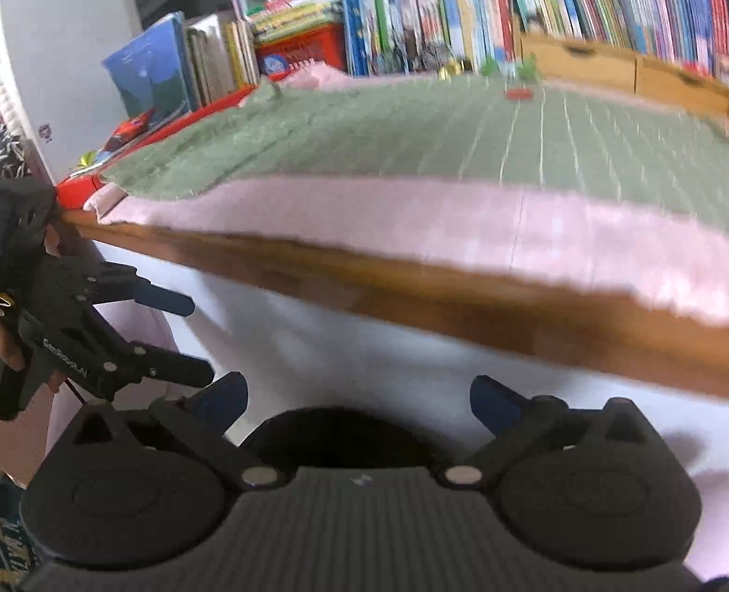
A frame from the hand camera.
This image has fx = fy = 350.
Is pixel (410, 126) nearer to the camera than pixel (620, 271), or the other way round?
[A] pixel (620, 271) [B] pixel (410, 126)
Answer:
[A]
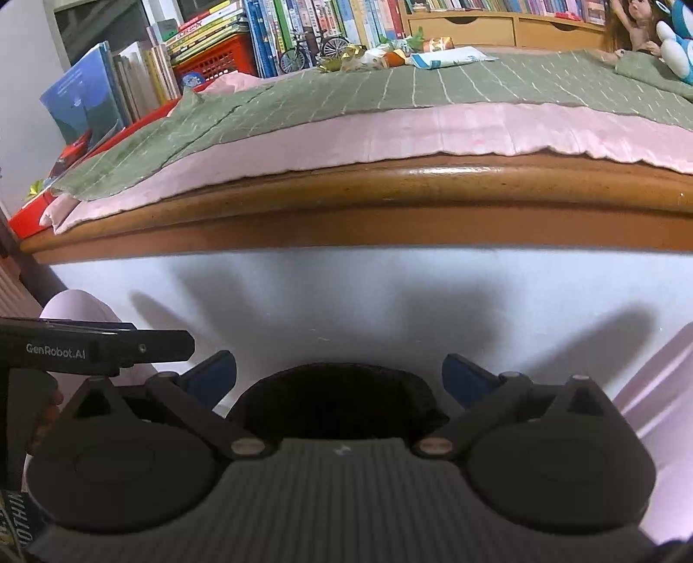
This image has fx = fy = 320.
Is pixel (455, 50) nearer to the camera than pixel (75, 224), or the other way round?
[A] pixel (455, 50) [B] pixel (75, 224)
Answer:
[B]
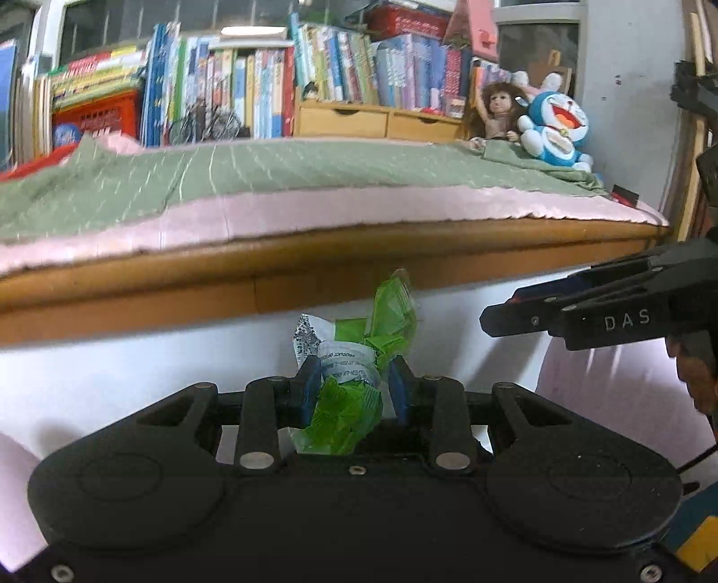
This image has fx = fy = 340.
Is pixel (282, 191) nearer to the camera than pixel (235, 234), or the other way round?
[A] pixel (235, 234) [B] pixel (282, 191)
Answer:
[A]
